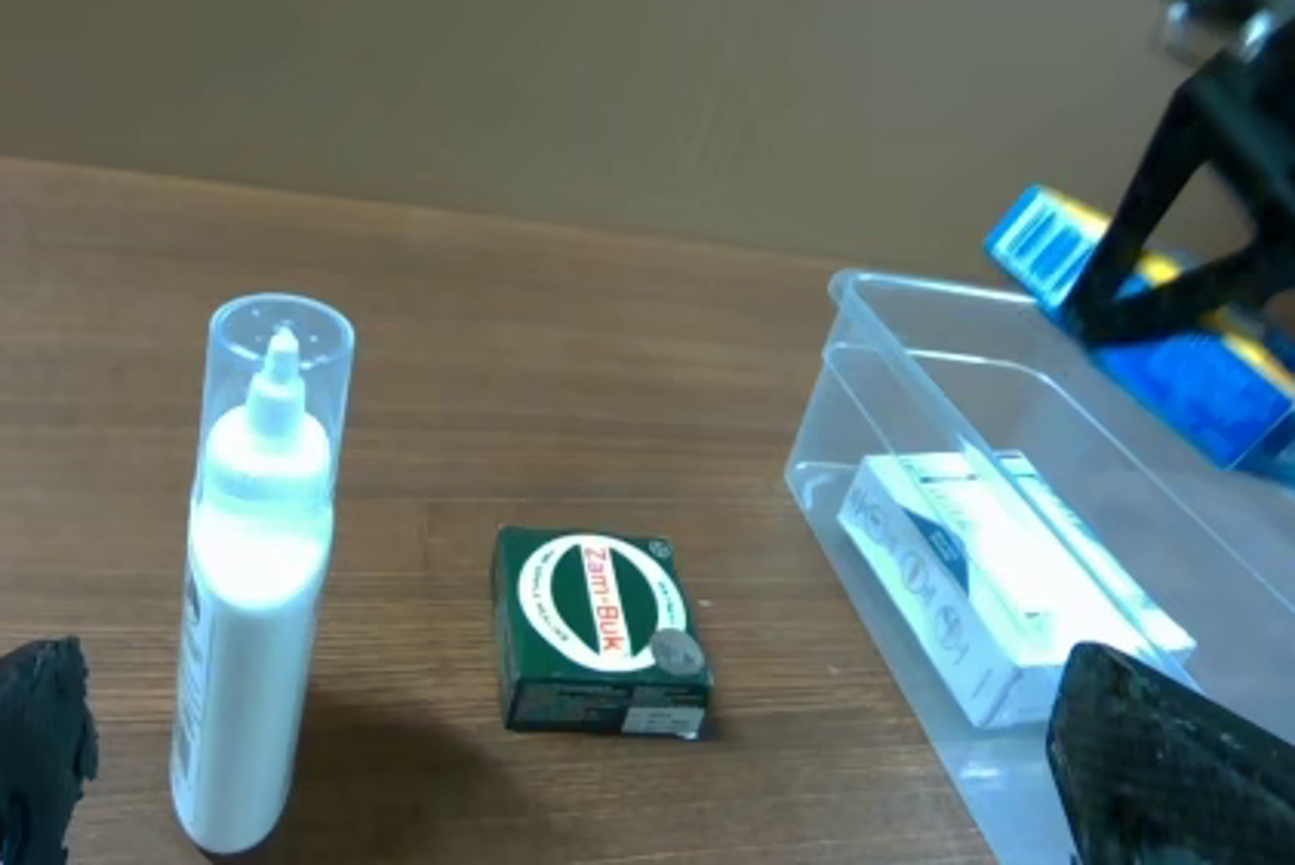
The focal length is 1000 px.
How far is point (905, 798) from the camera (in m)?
0.313
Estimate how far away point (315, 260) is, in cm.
52.5
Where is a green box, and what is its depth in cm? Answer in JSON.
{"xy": [607, 672], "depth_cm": 29.9}
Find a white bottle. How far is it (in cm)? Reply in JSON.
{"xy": [262, 484], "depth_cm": 20.3}
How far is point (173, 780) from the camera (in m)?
0.263
